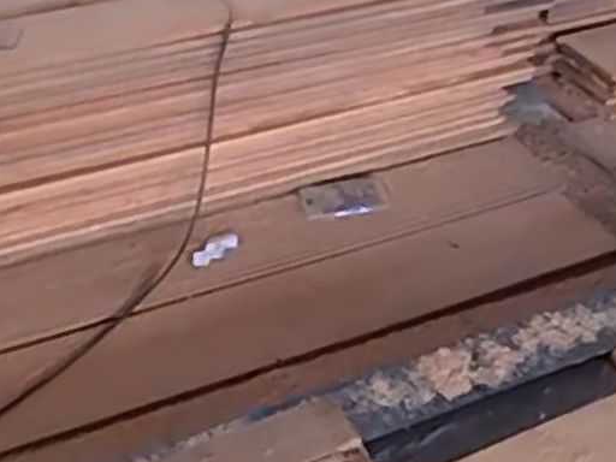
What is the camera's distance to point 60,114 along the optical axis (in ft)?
5.063

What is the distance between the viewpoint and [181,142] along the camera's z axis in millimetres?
1584

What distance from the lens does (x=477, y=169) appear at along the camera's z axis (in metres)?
1.758

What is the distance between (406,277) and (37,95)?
2.285ft

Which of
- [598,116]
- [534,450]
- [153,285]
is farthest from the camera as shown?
[598,116]

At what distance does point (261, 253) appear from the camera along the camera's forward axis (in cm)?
162.8

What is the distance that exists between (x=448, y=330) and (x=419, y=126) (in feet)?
1.460

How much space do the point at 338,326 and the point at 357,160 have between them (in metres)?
0.354

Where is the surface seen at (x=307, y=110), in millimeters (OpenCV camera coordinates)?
(0, -230, 1723)

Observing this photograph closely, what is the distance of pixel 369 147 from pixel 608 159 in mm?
493

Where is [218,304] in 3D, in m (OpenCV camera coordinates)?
(-0.148, 0.122, 1.540)

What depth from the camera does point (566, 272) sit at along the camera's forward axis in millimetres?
1551

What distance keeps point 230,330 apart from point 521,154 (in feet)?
2.225

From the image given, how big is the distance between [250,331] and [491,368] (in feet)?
1.465

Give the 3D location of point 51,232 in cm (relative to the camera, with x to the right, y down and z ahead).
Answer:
(-43.7, 0.2, 157.9)

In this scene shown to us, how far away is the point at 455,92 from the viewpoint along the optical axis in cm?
177.5

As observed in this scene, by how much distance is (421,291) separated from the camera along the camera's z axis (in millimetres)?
1572

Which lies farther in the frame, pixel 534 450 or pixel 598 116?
pixel 598 116

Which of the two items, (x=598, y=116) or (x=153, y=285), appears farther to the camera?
(x=598, y=116)

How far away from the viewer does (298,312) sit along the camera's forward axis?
60.97 inches

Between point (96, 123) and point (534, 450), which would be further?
point (96, 123)

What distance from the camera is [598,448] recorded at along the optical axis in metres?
1.104

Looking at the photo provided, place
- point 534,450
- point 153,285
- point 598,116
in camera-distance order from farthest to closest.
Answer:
point 598,116, point 153,285, point 534,450
